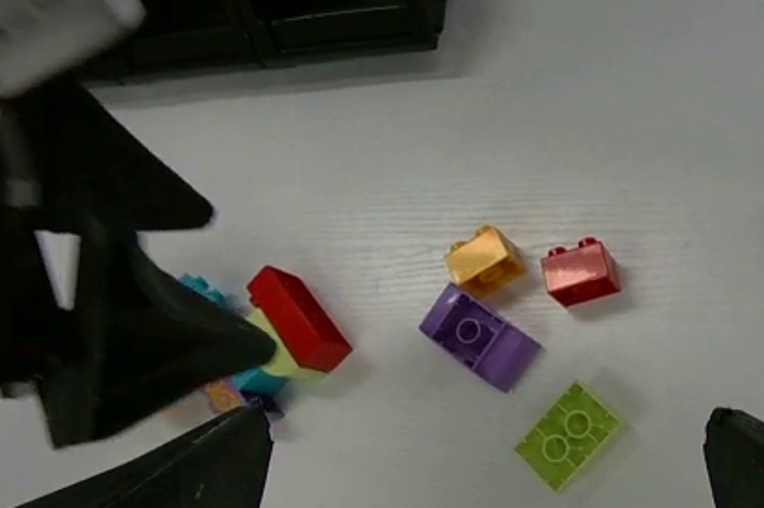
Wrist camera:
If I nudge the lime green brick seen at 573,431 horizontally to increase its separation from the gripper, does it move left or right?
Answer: Right
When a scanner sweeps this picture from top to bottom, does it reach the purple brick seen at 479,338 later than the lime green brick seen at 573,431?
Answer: No
